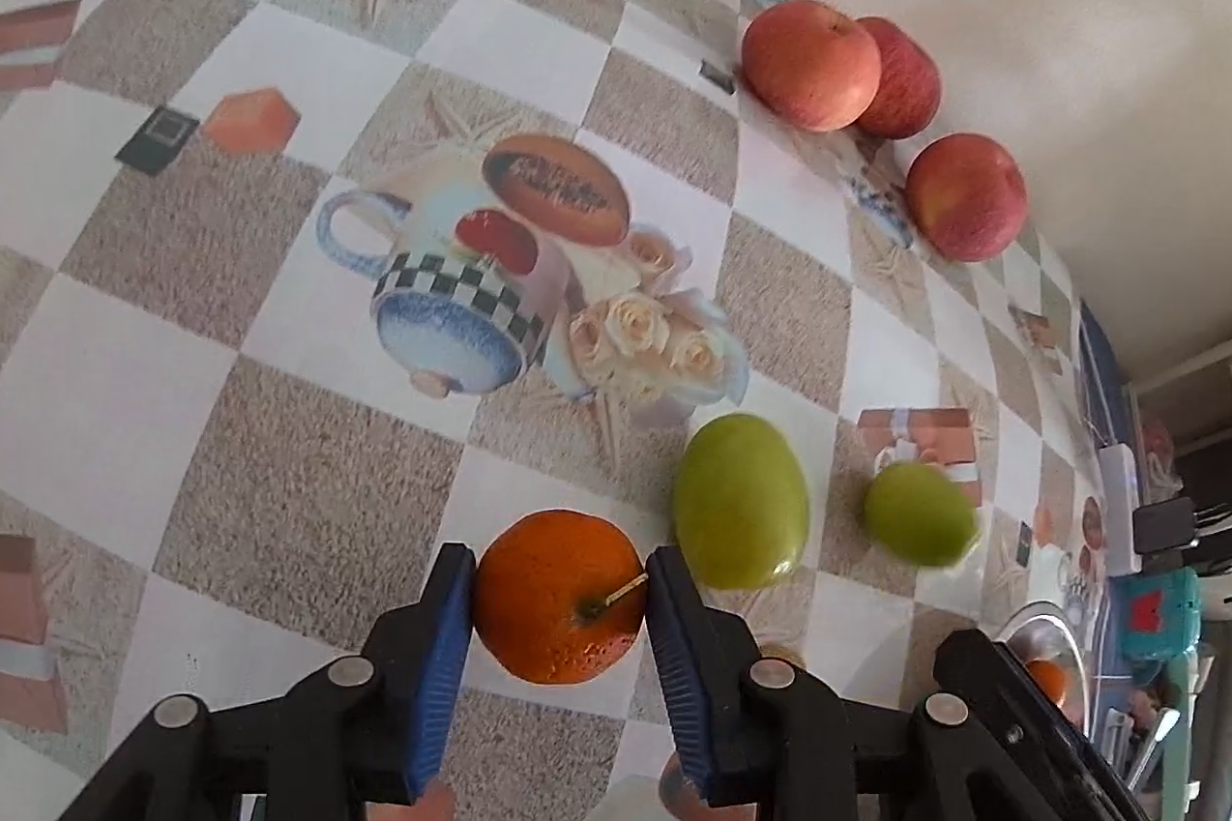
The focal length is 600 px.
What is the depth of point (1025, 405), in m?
0.28
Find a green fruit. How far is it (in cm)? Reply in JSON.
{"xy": [739, 488], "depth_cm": 15.0}
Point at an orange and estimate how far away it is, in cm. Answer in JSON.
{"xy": [545, 579], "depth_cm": 10.7}
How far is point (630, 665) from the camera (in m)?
0.16
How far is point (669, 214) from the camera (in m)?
0.21
